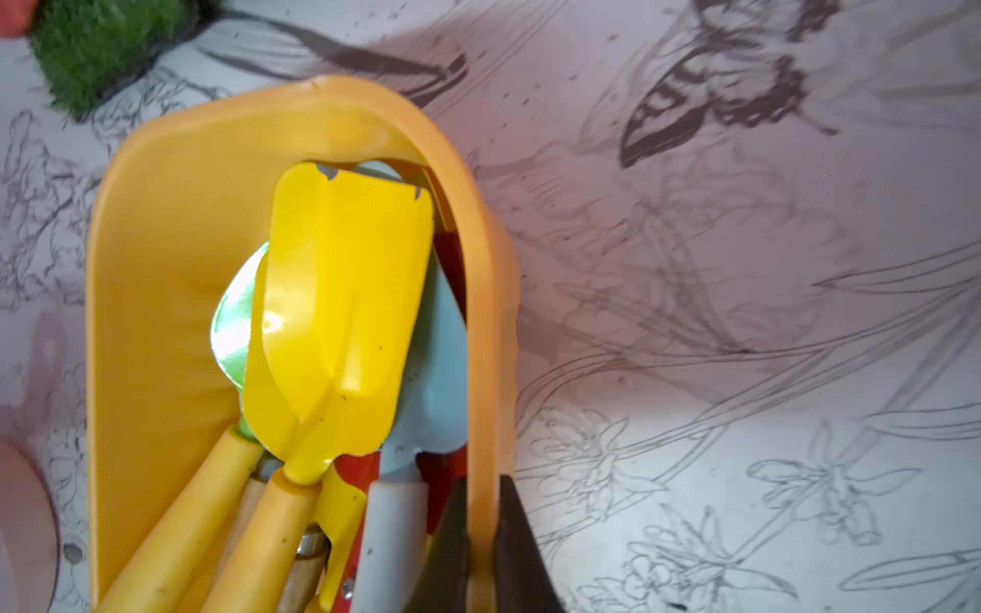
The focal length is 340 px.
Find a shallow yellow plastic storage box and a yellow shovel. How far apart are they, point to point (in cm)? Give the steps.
Shallow yellow plastic storage box: pixel (185, 196), depth ≈ 13.3 cm
Yellow shovel: pixel (352, 224), depth ≈ 10.6 cm
Difference across the image ≈ 7.6 cm
Depth difference = 13.3 - 10.6 = 2.7 cm
Total distance = sqrt(difference across the image^2 + depth difference^2) = sqrt(7.6^2 + 2.7^2) = 8.1 cm
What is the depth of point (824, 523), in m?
0.12
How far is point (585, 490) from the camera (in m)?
0.14
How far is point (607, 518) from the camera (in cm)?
13.9
